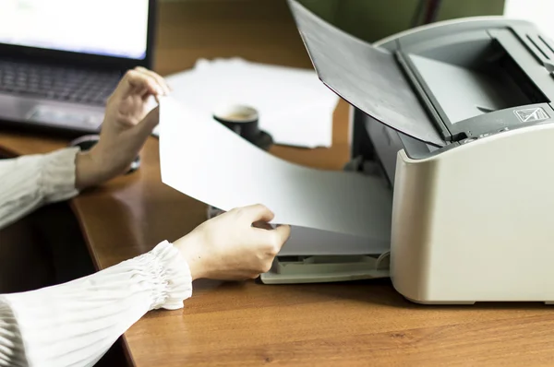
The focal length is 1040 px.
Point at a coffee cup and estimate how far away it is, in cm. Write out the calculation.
Position in the image: (243, 124)
Edge pixels: (220, 106), (271, 144)
Apparent size = √((271 - 220)² + (144 - 106)²) = 64 px
True size ≈ 8.3 cm
Depth = focal length · true size / apparent size = 1040 · 8.3 / 64 = 134.9 cm
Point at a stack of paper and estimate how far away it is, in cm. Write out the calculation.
Position in the image: (264, 93)
Edge pixels: (168, 76), (331, 117)
Apparent size = √((331 - 168)² + (117 - 76)²) = 168 px
True size ≈ 25.2 cm
Depth = focal length · true size / apparent size = 1040 · 25.2 / 168 = 156.0 cm
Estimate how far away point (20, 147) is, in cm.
137.3
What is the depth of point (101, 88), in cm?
146.5
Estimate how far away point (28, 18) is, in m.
1.498
